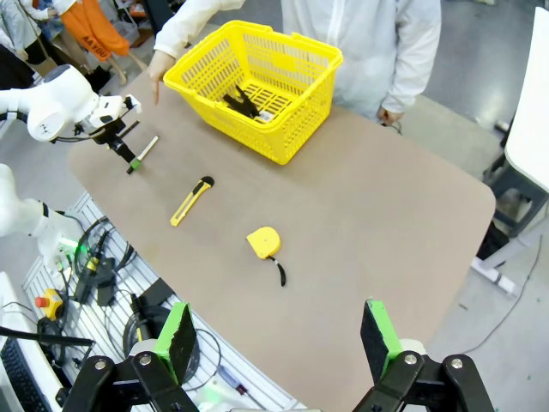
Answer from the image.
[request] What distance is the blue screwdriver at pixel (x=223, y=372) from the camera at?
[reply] 68.3 centimeters
